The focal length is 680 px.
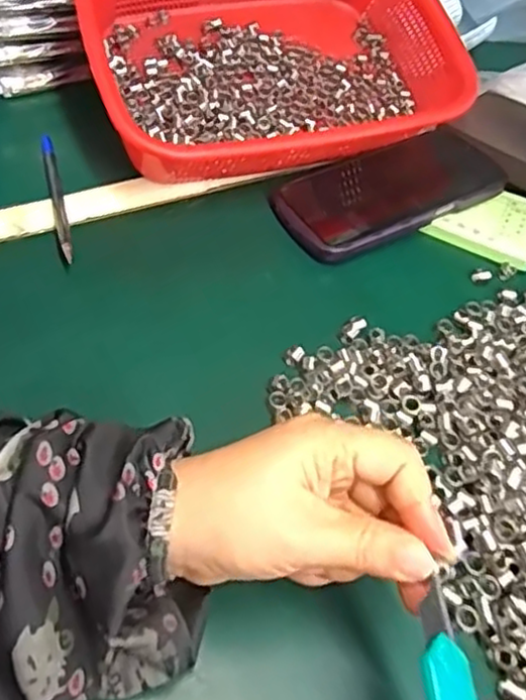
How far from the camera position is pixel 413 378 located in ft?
1.352

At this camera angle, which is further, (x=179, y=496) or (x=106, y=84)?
(x=106, y=84)

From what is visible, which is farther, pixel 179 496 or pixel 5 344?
pixel 5 344

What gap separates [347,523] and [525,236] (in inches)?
11.81

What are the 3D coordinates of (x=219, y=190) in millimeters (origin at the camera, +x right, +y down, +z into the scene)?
(-33, -122, 502)

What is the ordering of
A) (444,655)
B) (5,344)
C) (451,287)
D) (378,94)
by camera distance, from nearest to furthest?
(444,655), (5,344), (451,287), (378,94)

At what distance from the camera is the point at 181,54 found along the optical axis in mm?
514

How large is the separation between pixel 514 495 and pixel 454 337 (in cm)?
9.7

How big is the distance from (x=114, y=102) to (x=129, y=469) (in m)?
0.253

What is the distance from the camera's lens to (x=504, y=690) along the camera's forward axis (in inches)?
13.29

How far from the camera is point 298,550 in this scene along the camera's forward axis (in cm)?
28.2

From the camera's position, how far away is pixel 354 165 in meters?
0.519

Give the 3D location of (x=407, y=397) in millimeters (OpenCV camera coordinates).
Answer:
(79, 22, 408)

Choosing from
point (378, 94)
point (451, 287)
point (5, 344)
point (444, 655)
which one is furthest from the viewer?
point (378, 94)

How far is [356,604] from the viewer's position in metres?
0.358

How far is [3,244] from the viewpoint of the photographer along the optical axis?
44.2 cm

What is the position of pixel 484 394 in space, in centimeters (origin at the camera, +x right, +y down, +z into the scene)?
(12.2, 1.9, 41.1)

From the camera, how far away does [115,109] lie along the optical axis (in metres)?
0.424

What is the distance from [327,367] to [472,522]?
10.4 centimetres

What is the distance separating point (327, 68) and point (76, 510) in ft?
1.373

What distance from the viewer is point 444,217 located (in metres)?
0.501

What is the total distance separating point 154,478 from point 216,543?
0.033 m

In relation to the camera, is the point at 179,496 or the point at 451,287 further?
the point at 451,287
